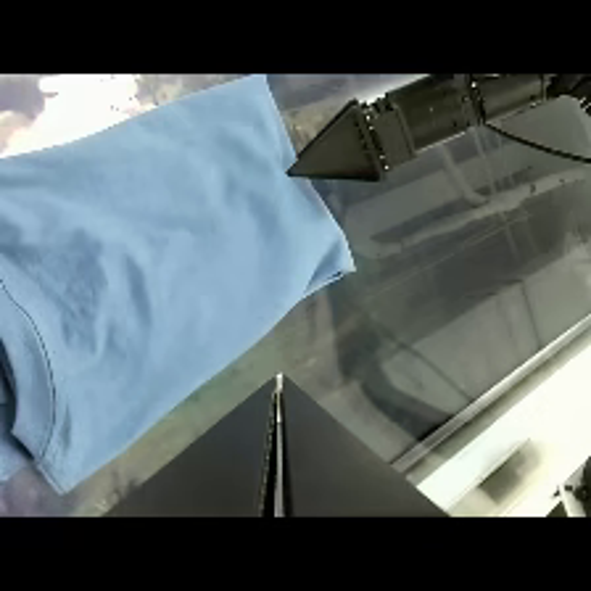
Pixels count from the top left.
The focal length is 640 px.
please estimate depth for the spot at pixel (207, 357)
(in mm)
510 millimetres
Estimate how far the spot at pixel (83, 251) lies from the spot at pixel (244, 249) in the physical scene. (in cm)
13.5 centimetres
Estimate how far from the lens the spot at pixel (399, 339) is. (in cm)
64.1 centimetres
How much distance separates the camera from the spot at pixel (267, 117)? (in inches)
21.5 inches
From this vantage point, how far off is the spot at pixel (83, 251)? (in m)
0.450 metres
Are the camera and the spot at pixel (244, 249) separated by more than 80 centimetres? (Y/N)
N
